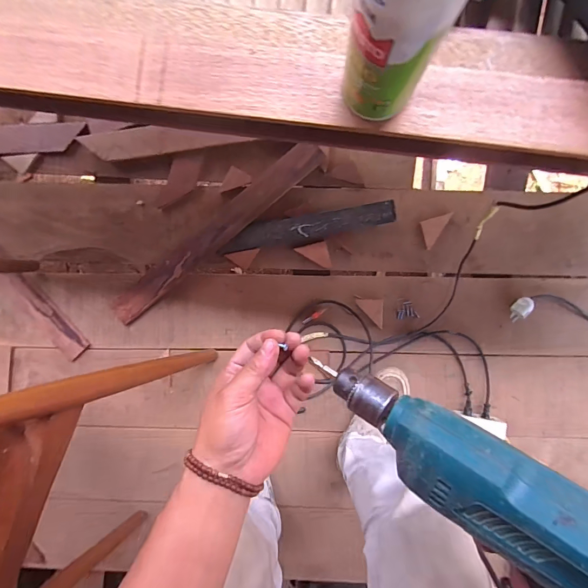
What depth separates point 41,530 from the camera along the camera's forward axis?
3.199 feet

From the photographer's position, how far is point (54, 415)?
0.503 meters

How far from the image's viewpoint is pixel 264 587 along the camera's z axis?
44.1 centimetres

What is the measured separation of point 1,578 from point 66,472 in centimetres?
45.4

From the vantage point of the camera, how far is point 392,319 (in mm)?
880

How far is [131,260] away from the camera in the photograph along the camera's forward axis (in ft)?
2.924

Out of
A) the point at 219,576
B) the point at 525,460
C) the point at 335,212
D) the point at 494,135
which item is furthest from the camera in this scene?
the point at 335,212

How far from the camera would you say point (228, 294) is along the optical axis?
902mm

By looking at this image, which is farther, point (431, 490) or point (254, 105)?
point (254, 105)

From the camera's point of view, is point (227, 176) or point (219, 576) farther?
point (227, 176)

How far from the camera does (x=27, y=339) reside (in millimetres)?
942

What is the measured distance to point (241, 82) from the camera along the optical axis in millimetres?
358

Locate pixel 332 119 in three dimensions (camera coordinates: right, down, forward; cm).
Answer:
(3.8, -16.9, 36.3)

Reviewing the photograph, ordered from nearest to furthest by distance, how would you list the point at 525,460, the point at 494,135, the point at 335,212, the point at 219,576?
1. the point at 525,460
2. the point at 219,576
3. the point at 494,135
4. the point at 335,212

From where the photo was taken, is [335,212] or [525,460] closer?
[525,460]

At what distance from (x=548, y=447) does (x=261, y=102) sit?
0.983 m

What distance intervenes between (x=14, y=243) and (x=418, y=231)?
0.969m

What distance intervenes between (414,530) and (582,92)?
19.59 inches

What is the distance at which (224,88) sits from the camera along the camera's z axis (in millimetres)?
359

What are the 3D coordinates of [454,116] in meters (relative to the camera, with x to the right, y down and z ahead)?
(0.152, -0.168, 0.352)

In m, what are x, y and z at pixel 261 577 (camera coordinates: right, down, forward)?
(-0.038, 0.337, 0.443)

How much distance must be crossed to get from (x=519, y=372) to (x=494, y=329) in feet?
0.406

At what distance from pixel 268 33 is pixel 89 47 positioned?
17.6 cm
